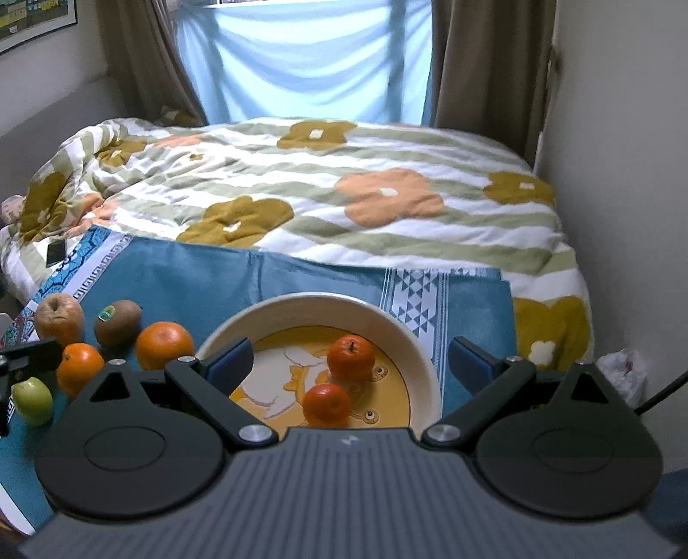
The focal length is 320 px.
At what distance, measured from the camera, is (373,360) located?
0.860 feet

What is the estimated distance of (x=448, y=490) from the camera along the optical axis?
0.134 feet

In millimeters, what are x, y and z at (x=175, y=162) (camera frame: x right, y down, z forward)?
(-653, -383, 1045)

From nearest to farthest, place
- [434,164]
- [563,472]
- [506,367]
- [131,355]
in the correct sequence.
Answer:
[563,472]
[506,367]
[131,355]
[434,164]

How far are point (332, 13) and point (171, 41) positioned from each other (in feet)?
2.88

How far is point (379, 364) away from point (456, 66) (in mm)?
1297

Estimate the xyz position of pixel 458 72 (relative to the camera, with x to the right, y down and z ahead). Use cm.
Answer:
(46.5, -80.2, 111.5)

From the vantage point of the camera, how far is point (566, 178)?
3.130 feet

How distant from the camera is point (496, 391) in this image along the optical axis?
0.07 metres

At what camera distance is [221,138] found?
3.858ft

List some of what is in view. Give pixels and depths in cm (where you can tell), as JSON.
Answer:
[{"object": "brownish apple", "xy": [58, 318]}, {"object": "cream bowl", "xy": [412, 339], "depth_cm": 26.5}, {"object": "wall", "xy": [623, 171]}, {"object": "curtained window", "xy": [310, 56]}]

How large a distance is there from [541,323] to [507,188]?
501 millimetres

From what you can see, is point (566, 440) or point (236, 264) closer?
point (566, 440)

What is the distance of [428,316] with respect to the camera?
0.33 meters

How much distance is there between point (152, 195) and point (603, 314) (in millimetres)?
1467

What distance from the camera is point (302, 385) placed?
10.44 inches

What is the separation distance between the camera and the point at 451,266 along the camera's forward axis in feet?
2.13

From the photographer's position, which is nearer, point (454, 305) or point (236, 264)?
point (454, 305)
